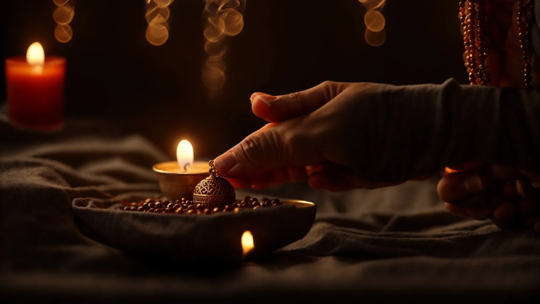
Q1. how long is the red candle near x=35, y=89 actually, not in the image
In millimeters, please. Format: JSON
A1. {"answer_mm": 75}

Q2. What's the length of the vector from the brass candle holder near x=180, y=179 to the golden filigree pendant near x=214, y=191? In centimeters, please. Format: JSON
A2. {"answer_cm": 7.5}

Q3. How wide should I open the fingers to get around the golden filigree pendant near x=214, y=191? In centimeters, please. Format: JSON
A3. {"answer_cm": 3.3}

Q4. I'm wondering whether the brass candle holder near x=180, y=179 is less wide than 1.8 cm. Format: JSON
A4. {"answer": false}

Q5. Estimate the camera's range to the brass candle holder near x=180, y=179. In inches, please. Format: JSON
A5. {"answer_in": 28.9}

